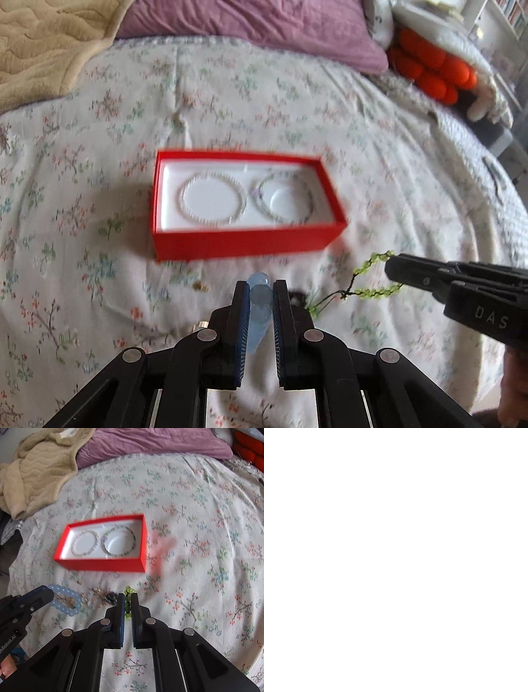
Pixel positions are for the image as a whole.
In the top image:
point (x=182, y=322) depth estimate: 18.9 centimetres
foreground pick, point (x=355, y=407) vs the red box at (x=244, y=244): point (x=355, y=407)
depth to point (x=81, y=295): 16.7 centimetres
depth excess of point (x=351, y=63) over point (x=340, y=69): 7.6 centimetres
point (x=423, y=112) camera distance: 48.2 centimetres
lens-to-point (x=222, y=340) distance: 7.6 centimetres
